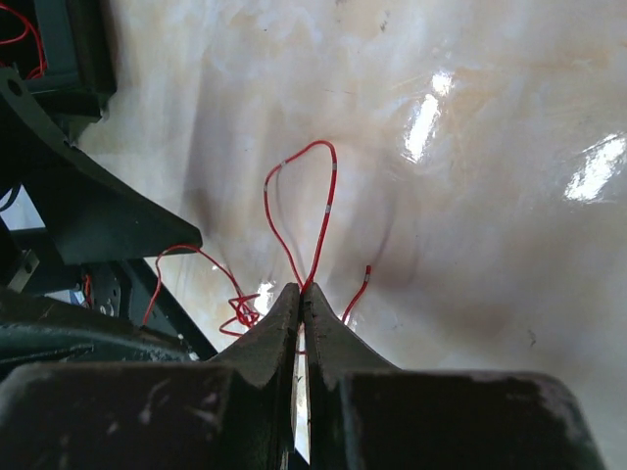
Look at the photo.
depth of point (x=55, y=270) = 13 inches.
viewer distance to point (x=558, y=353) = 4 inches.
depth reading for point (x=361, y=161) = 6 inches.
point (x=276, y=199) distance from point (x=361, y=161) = 2 inches.
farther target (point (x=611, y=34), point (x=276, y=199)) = Point (x=276, y=199).
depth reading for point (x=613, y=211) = 4 inches.
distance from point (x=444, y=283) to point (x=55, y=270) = 14 inches.
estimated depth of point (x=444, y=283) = 5 inches.
